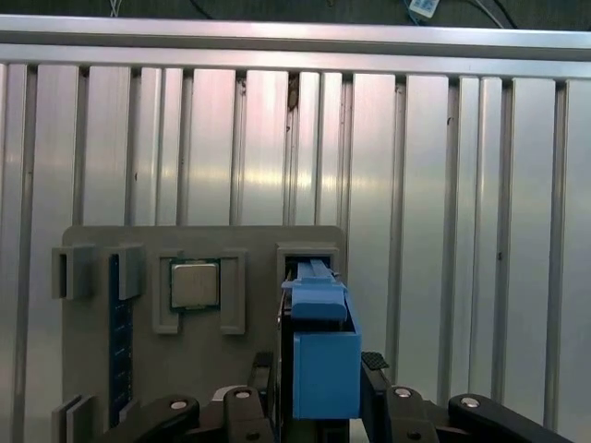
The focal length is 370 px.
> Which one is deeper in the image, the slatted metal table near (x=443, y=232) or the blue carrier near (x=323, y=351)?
the slatted metal table
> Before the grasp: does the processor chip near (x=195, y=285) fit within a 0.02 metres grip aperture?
no
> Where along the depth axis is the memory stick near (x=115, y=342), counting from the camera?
around 0.245 metres
